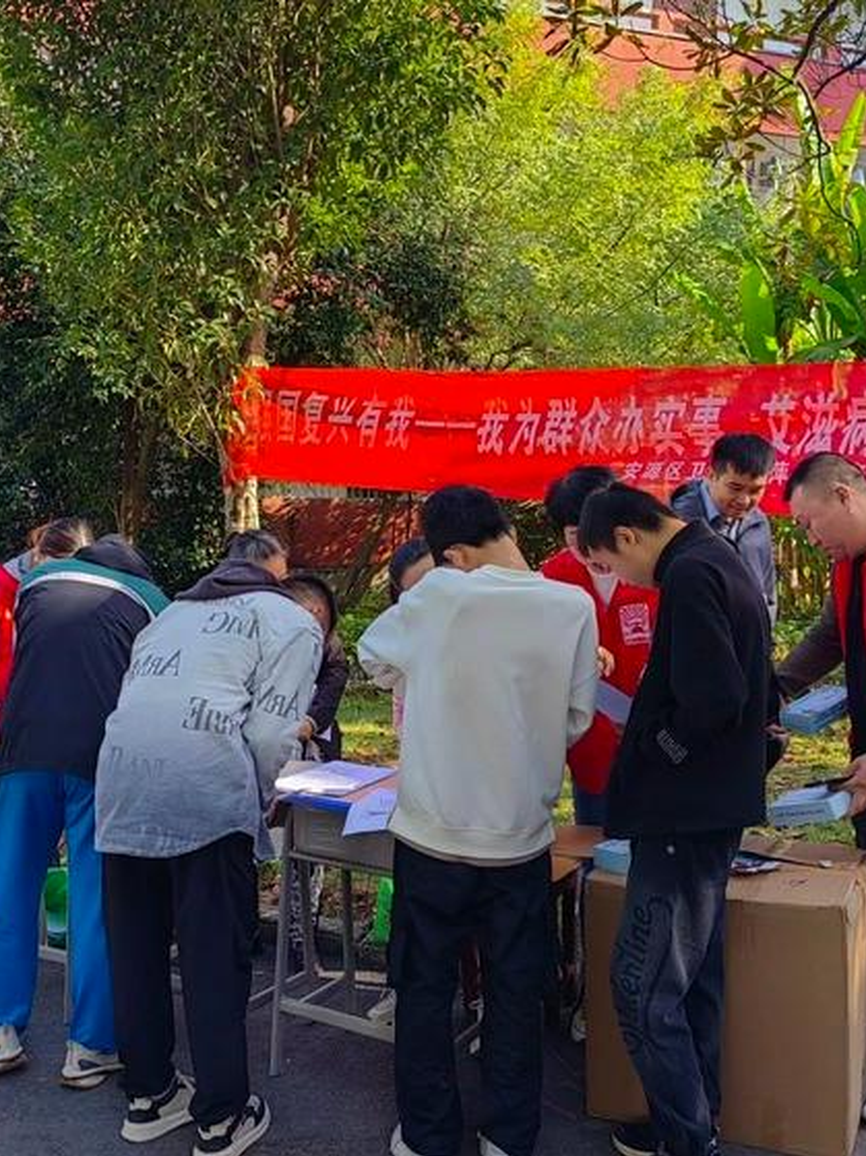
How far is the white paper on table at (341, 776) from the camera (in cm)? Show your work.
Edges: (279, 778), (388, 778)
Actual size ≈ 33.5 cm
Apparent size = 388 − 279 = 109 px
Focal length ≈ 1300 px
Distance from the camera = focal length × actual size / apparent size = 1300 × 33.5 / 109 = 399.5 cm
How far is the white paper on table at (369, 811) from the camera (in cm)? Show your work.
Edges: (346, 812), (393, 812)
Actual size ≈ 13.0 cm
Apparent size = 393 − 346 = 47 px
Distance from the camera = focal length × actual size / apparent size = 1300 × 13.0 / 47 = 359.6 cm
